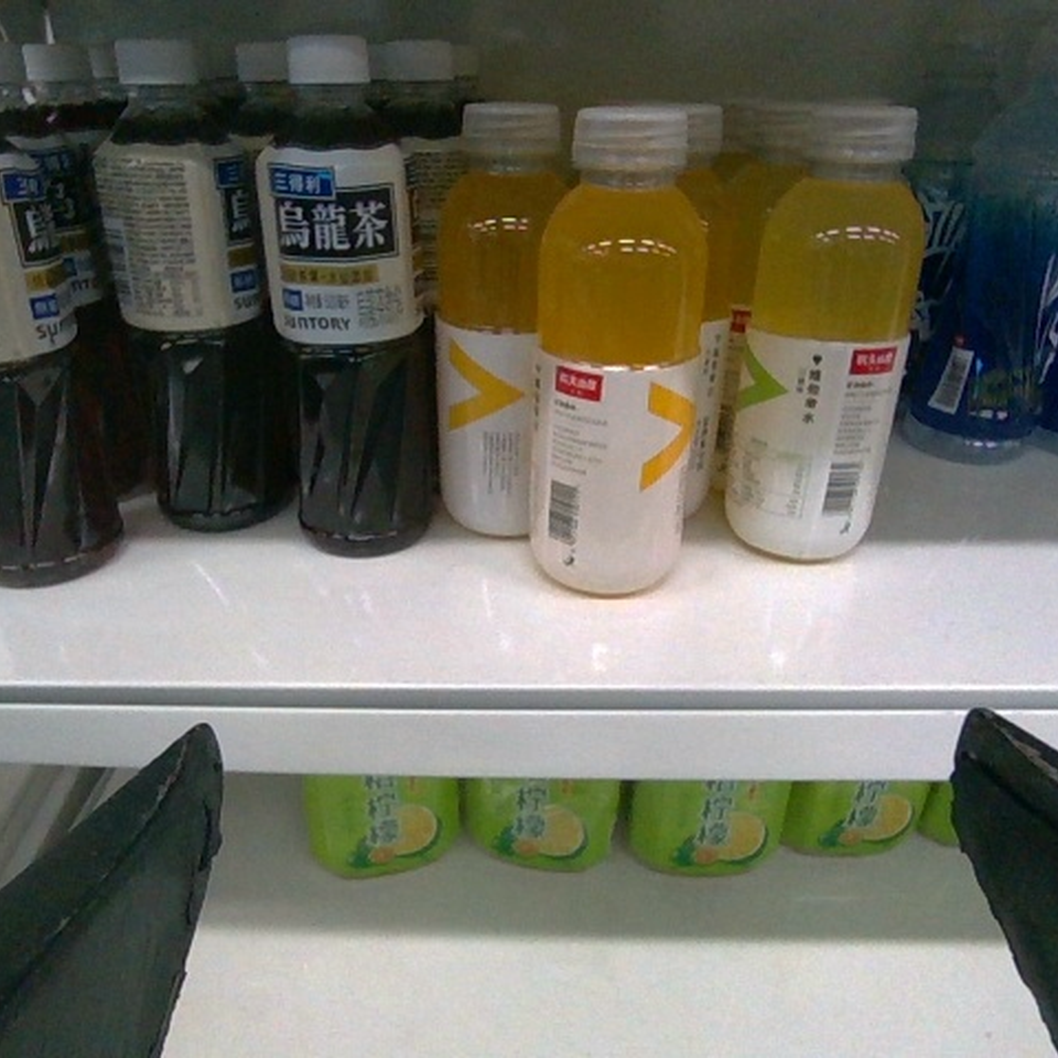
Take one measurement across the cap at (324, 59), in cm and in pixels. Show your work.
Physical size ≈ 3.0 cm
Edge pixels: (287, 59), (366, 59)
Size in pixels = 366 - 287 = 79 px
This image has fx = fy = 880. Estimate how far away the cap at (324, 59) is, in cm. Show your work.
Depth = focal length · physical size / size in pixels = 880 · 3.0 / 79 = 33.4 cm
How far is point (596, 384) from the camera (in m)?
0.33
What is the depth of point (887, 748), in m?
0.33
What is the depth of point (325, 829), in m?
0.54
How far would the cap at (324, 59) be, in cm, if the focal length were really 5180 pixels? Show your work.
Depth = focal length · physical size / size in pixels = 5180 · 3.0 / 79 = 196.7 cm
